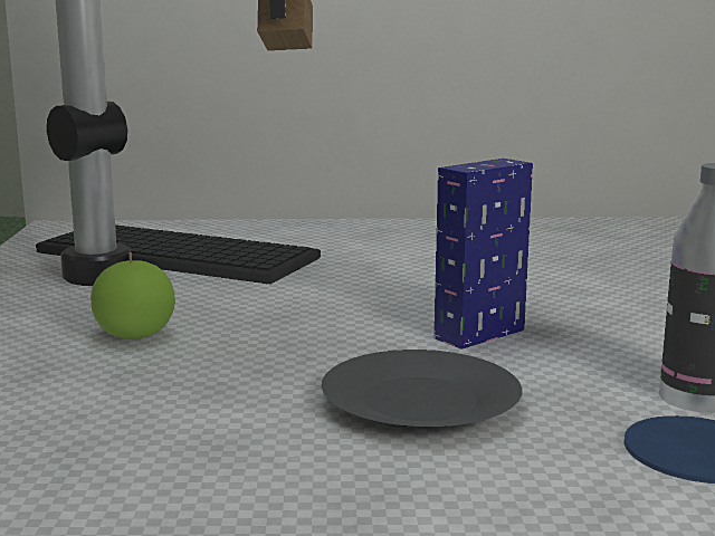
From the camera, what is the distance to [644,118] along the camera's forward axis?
145.1 centimetres

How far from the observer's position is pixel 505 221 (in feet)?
3.043

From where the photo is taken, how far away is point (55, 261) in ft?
4.046

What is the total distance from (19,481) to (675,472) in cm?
45.8

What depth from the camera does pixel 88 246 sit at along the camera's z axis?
1.130 m

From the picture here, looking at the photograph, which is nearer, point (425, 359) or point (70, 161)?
point (425, 359)

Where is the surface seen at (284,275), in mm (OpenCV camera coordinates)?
(-88, 9, 1161)

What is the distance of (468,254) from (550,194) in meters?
0.611

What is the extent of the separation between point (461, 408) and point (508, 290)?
20.1cm

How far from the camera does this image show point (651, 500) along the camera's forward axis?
2.134 ft

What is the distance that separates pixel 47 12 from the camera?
1.383m

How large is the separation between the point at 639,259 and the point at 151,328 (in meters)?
0.646

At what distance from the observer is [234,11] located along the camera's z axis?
1.391m

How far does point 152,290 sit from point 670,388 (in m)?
0.476

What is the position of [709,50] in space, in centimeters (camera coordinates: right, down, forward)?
(51.4, -31.7, 142.7)

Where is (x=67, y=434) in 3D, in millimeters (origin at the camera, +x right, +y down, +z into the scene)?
(-224, 129, 742)

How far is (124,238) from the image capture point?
4.212 ft

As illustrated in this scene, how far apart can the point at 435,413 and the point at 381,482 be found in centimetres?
11.7

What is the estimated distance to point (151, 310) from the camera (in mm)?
921
